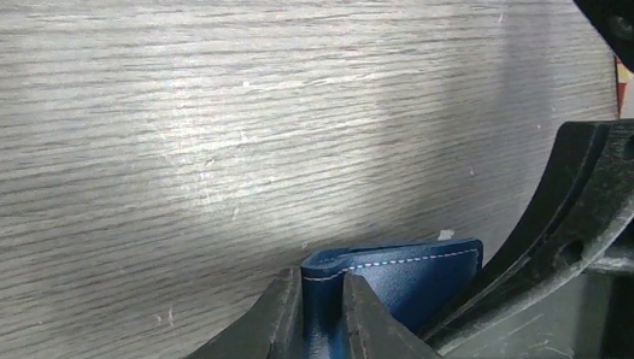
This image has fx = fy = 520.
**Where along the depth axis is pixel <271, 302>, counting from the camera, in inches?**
4.6 in.

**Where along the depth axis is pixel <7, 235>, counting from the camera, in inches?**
4.3 in.

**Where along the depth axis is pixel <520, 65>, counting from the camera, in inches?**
8.0 in.

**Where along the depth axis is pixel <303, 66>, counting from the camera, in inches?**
5.7 in.

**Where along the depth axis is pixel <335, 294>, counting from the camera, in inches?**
5.9 in.

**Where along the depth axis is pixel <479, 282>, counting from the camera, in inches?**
6.4 in.

